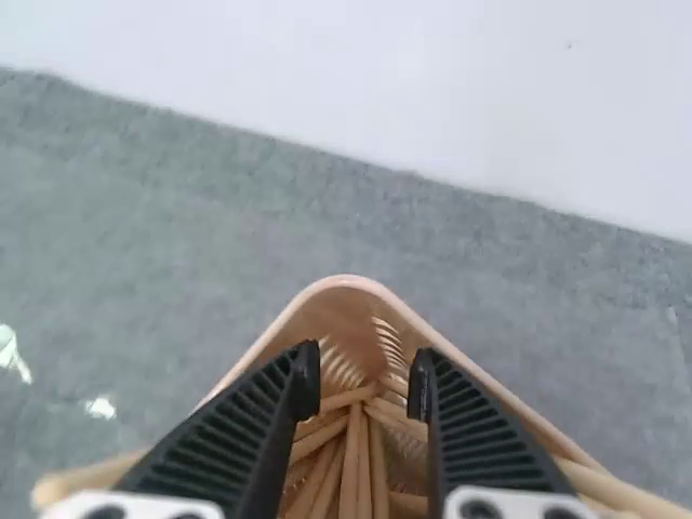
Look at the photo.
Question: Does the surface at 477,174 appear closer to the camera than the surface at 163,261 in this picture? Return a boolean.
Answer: False

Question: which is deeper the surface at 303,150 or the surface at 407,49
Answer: The surface at 303,150

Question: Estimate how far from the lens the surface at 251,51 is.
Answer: Roughly 14.5 inches

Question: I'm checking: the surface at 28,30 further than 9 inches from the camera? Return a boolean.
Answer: True

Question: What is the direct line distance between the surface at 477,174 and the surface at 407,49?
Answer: Roughly 4.7 inches

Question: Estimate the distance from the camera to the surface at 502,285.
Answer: Roughly 13.8 inches

